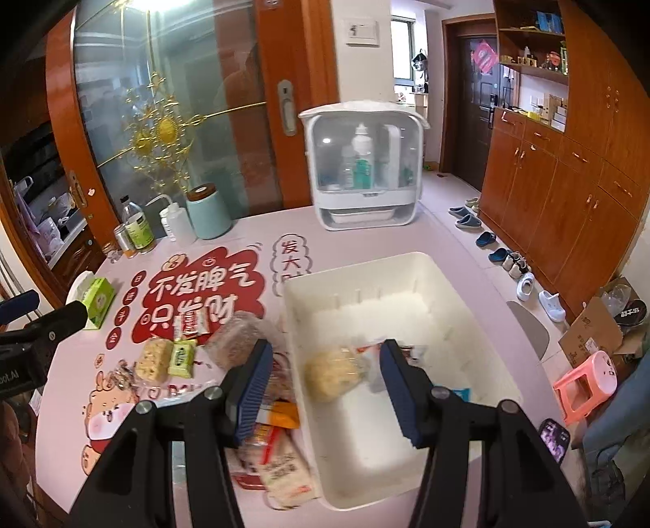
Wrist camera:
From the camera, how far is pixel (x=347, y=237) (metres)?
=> Approximately 0.586 metres.
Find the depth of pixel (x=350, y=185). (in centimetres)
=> It's roughly 53.5 centimetres from the lens.
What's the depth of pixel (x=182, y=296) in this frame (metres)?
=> Estimated at 0.489 metres.
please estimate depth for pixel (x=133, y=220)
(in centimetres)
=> Pixel (x=133, y=220) sits about 57.4 centimetres away.
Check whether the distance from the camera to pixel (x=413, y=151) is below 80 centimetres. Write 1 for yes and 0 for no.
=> 1
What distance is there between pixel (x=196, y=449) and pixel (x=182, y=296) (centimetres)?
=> Around 52.5 centimetres.
